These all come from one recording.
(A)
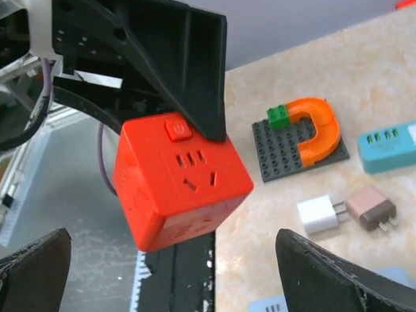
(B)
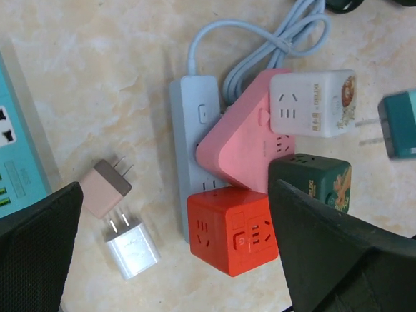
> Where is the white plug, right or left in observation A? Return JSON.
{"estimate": "right"}
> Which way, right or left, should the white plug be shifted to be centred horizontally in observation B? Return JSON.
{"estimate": "left"}
